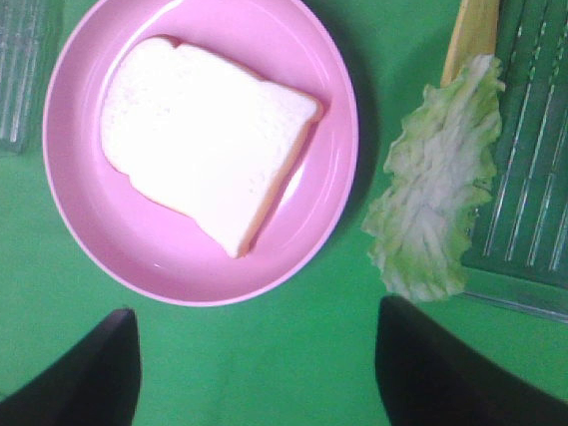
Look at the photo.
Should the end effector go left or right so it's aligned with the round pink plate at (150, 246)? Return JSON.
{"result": "left"}
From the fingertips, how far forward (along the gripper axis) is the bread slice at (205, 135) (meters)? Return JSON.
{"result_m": 0.200}
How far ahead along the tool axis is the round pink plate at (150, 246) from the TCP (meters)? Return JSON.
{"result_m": 0.212}
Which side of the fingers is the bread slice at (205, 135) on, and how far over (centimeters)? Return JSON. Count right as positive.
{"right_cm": -2.3}
